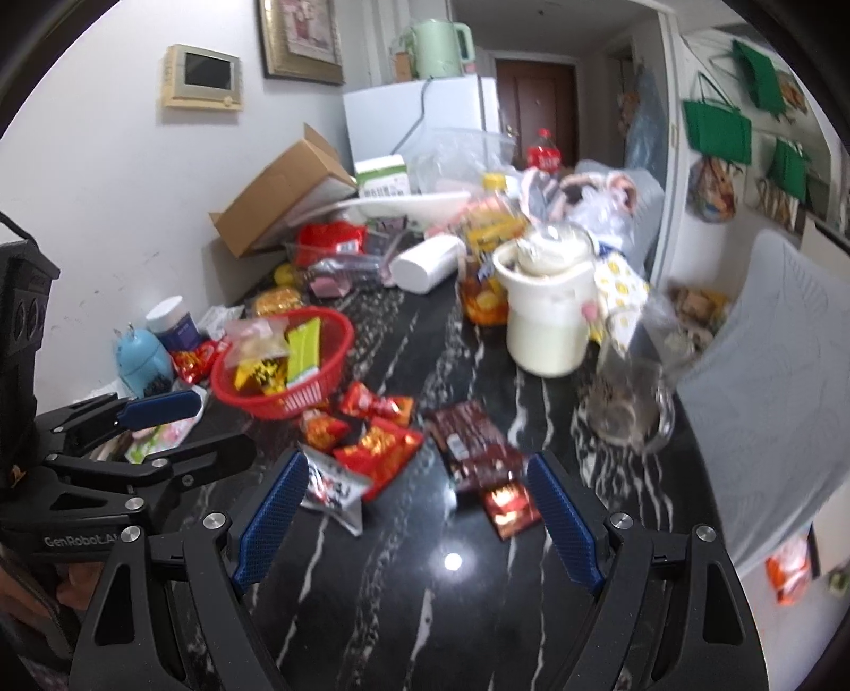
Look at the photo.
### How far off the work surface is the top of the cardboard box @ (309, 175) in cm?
Its top is 26.2 centimeters up.

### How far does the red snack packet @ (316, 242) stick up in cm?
It's 10.2 centimeters tall.

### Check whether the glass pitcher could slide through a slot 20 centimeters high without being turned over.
Yep

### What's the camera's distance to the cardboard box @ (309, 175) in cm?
45.2 centimeters, roughly.

